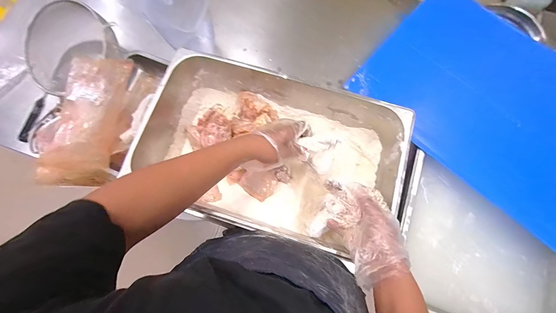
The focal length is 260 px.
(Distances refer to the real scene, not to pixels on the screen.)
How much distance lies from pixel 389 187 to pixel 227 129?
1.199ft

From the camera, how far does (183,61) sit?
1.842ft

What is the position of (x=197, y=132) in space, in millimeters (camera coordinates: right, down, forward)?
(-187, -55, 598)

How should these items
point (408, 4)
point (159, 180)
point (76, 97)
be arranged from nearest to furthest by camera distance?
point (159, 180), point (76, 97), point (408, 4)

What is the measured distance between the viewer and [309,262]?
0.336 metres

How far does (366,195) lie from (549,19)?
5.970ft

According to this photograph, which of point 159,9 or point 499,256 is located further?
point 159,9

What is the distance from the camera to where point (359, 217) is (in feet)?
1.475

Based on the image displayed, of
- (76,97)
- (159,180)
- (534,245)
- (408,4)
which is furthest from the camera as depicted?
(408,4)

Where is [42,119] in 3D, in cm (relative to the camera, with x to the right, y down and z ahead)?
(-58.6, -9.1, 63.8)

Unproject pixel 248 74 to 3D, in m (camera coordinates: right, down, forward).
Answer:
(-0.066, -0.186, 0.581)

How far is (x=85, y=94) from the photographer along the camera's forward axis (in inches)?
22.68

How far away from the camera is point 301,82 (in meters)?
0.554

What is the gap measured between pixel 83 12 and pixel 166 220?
2.091 feet

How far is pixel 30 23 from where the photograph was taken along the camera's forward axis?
655 mm

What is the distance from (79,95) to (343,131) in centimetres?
61.5

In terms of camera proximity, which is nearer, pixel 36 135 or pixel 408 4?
pixel 36 135

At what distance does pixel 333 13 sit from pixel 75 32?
0.777m

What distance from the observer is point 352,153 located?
63.6 cm

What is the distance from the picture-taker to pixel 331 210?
0.473 meters

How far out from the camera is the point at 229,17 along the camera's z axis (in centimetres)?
73.6

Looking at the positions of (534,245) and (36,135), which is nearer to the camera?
(534,245)

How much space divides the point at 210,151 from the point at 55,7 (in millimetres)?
621
